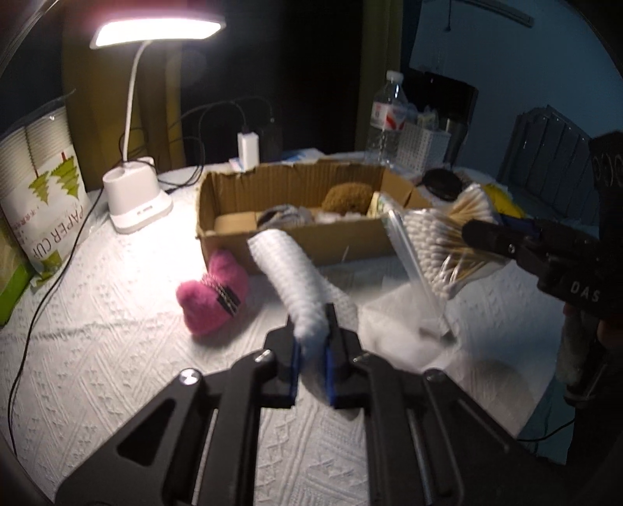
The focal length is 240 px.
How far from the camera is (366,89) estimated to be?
82.8cm

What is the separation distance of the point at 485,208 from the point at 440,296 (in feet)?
0.238

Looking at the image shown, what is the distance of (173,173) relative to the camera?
0.388 meters

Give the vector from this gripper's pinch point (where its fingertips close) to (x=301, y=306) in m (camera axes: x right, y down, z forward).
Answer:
(-0.003, -0.012, -0.033)

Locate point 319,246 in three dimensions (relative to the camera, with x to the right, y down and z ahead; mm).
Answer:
(9, -4, 232)

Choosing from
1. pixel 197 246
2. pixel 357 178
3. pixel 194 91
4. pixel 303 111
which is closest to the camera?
pixel 197 246

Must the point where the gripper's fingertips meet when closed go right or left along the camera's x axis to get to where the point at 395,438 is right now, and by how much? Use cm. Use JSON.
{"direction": "right", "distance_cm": 2.1}

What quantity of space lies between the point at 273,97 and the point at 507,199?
0.788 m

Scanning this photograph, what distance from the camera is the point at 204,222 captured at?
0.233m

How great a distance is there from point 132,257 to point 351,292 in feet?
0.864

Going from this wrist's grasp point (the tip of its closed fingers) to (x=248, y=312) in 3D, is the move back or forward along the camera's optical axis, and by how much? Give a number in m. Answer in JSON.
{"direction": "forward", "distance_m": 0.079}

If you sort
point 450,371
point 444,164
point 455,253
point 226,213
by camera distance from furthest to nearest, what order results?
point 444,164, point 226,213, point 450,371, point 455,253

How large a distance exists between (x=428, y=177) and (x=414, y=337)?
347mm

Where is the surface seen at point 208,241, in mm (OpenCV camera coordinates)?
(-85, -8, 187)

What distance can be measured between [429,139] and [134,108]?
646mm

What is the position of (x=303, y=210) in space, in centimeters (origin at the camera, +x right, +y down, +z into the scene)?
(-0.8, -5.1, 29.5)

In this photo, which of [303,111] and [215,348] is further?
[303,111]

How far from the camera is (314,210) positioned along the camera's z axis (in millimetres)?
339

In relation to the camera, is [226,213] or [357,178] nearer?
[226,213]

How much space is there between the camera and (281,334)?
9.1cm

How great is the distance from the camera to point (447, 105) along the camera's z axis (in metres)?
1.343

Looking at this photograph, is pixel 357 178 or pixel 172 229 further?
pixel 357 178

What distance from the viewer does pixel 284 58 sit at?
2.086ft

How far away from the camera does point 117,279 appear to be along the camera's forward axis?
0.679 ft

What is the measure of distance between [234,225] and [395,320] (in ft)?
0.722

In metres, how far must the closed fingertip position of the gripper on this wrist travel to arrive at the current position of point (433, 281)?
0.089

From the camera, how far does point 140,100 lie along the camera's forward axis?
0.342 metres
